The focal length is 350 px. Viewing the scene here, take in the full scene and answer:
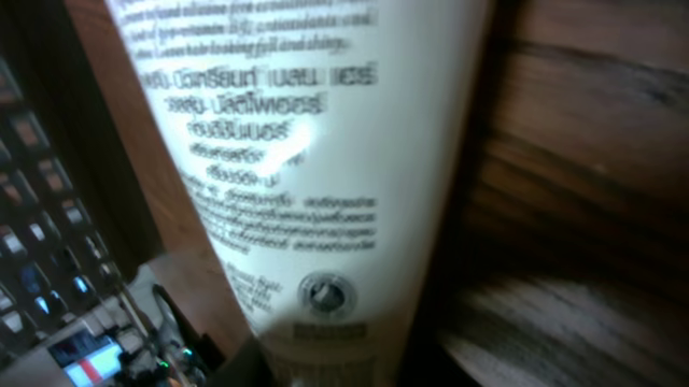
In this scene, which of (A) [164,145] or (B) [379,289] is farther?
(A) [164,145]

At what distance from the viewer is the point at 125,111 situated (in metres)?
0.223

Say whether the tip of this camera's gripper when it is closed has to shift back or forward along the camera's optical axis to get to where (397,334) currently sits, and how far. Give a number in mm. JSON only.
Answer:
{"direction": "back", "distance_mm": 23}

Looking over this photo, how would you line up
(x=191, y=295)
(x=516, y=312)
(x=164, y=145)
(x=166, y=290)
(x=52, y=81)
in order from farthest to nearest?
(x=166, y=290) → (x=191, y=295) → (x=52, y=81) → (x=164, y=145) → (x=516, y=312)

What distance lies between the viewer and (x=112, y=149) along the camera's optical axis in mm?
302

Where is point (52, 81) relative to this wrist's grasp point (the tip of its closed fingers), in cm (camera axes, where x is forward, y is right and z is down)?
(15.9, -21.2, -11.6)

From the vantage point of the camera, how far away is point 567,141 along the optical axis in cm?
5.3

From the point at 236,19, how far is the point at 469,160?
0.151 feet

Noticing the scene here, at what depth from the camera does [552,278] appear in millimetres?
64

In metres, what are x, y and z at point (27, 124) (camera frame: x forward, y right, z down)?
(0.247, -0.224, -0.048)

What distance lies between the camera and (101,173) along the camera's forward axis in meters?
0.301

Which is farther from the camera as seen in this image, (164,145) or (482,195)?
(164,145)

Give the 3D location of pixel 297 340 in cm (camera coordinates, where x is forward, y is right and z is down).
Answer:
(6.7, -0.8, 2.9)

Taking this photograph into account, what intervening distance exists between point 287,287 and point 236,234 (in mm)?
13

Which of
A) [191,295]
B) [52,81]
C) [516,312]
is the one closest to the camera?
[516,312]

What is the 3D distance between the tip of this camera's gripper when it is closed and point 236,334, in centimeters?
21.6

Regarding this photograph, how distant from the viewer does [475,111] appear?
61mm

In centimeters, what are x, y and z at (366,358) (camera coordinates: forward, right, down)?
(7.0, 0.5, 3.4)

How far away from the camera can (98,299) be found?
0.330 metres

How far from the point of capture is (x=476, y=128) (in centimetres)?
6.2

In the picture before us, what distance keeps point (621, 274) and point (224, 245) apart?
6.8cm

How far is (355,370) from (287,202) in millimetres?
40

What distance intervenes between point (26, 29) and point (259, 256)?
289 millimetres

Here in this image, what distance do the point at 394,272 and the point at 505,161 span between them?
0.090 ft

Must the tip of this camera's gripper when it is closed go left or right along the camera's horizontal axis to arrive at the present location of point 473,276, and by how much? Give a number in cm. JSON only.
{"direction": "right", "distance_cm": 2.9}

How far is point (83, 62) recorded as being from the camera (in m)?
0.264

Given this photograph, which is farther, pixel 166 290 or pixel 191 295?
pixel 166 290
